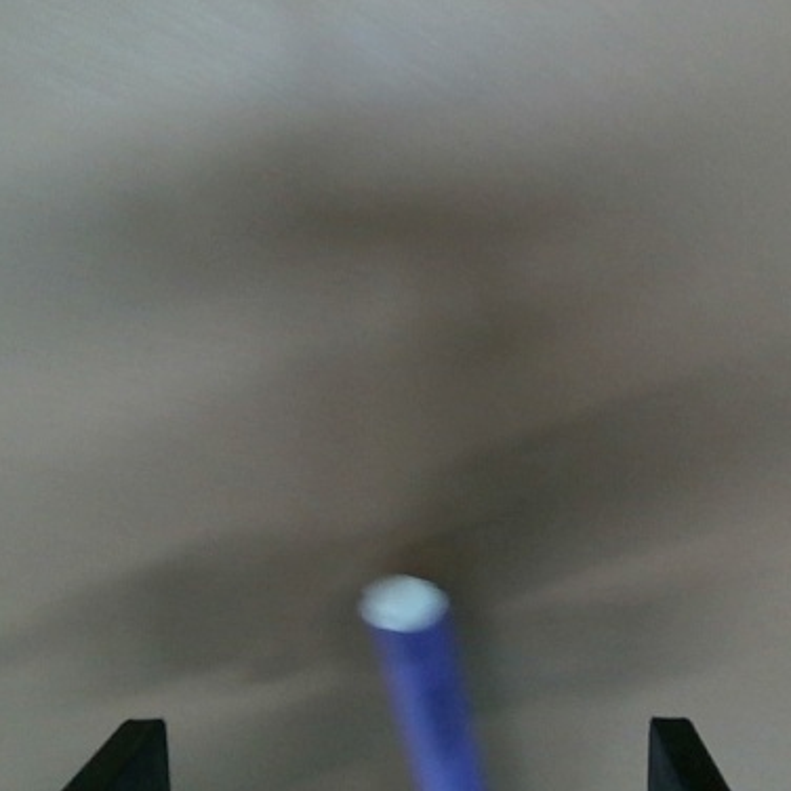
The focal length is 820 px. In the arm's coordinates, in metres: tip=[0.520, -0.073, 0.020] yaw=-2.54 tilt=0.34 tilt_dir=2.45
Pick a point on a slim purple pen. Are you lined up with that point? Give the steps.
Slim purple pen: at (438, 779)
Where the gripper would land: (406, 687)
Gap right in the image ≈ 0.006 m
Gap up in the image ≈ -0.026 m
Image right, in the arm's axes = (cos(yaw), sin(yaw)) = (cos(-2.54), sin(-2.54)) = (-0.824, -0.566)
Image up, in the arm's axes = (-sin(yaw), cos(yaw)) = (0.566, -0.824)
Move = gap right × image right + gap up × image up = 0.006 × (-0.824, -0.566) + (-0.026) × (0.566, -0.824) = (-0.020, 0.018) m
Target = tip + move = (0.520, -0.073) + (-0.020, 0.018) = (0.500, -0.055) m
Length of the move = √((-0.020)² + 0.018²) = 0.027 m
Lined up (within 0.02 m)? 0.027 ≥ 0.02, so no
